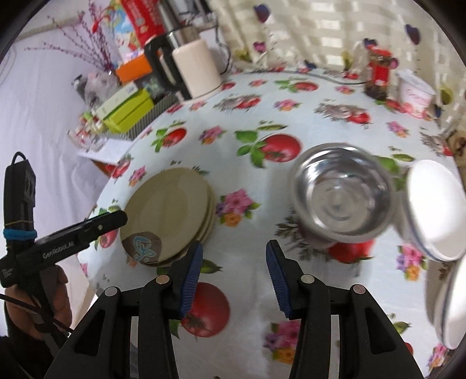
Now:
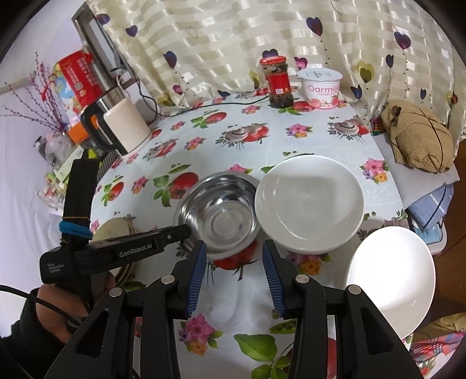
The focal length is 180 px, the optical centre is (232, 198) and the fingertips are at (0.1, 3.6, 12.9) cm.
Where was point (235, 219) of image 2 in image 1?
[351, 202]
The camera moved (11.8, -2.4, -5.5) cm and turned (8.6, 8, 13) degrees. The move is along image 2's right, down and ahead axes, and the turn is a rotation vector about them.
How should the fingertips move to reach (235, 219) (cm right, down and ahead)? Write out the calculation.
Match in image 1: (351, 202)
Lens distortion: too large to triangulate
Estimated depth ≈ 24.6 cm
Right of the camera = (x − centre x) × depth / focal length = (235 − 232) × 24.6 / 180 = 0.4 cm
Down from the camera = (y − centre y) × depth / focal length = (219 − 198) × 24.6 / 180 = 2.9 cm
Offset = (right, down, depth) − fingertips = (0.4, 2.9, 24.6) − (0.1, 3.6, 12.9) = (0.3, -0.7, 11.7) cm
Would closing now pinch that exact spot? no
